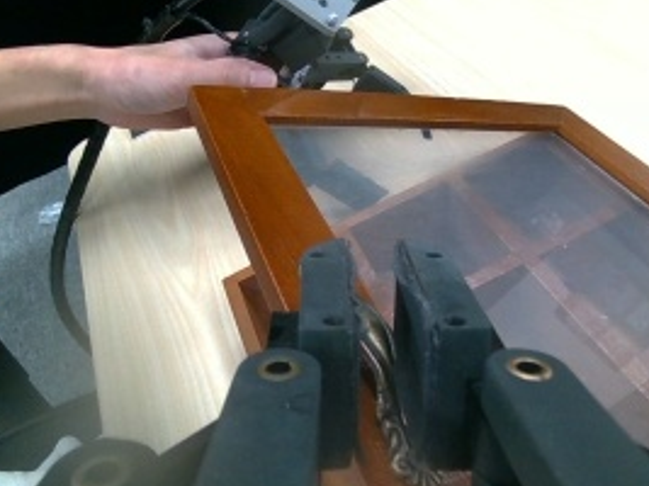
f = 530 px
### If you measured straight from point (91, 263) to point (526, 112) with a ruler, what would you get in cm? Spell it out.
Thirty centimetres.

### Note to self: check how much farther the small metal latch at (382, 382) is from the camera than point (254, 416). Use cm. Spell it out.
Five centimetres.

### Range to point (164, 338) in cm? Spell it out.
Thirty-two centimetres.

